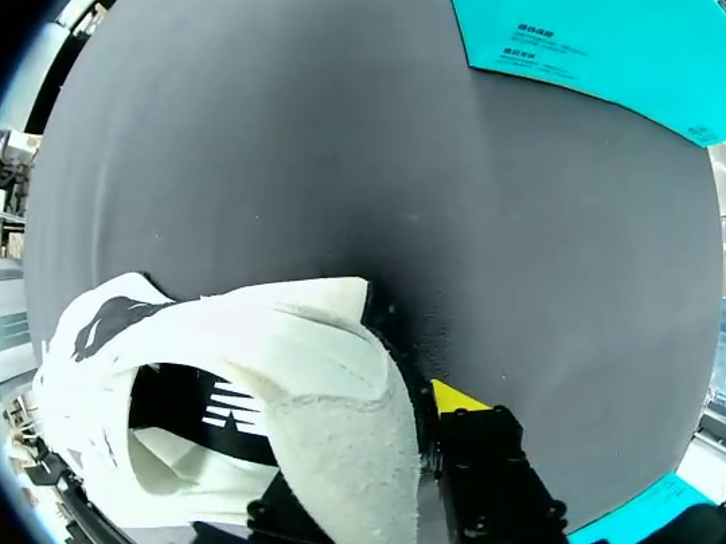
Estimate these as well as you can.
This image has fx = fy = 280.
[request] Tell me the distance between the camera and point <377, 247>.
[reply] about 0.138 m
[request] what is distance of point <519, 196> to the camera
[reply] about 0.131 m
[request] What's the distance to point <225, 204> from the camera position?
[reply] about 0.144 m
[request] Compute the depth of point <468, 289> in camera coordinates.
[reply] about 0.135 m
